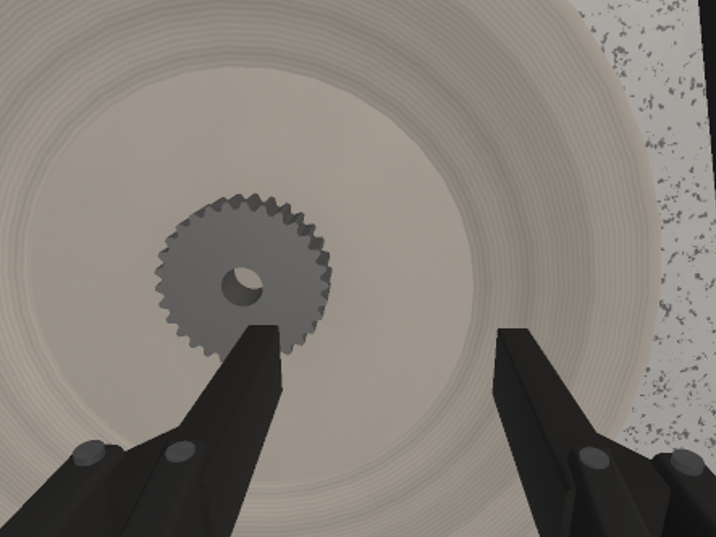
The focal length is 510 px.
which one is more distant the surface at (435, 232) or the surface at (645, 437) surface at (645, 437)
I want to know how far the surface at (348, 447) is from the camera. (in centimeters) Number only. 19.1
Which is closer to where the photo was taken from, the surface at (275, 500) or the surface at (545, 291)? surface at (545, 291)
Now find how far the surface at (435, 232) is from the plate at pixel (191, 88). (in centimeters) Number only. 8.7
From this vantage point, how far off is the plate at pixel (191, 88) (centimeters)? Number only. 15.4
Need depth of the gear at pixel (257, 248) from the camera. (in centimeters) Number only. 15.2
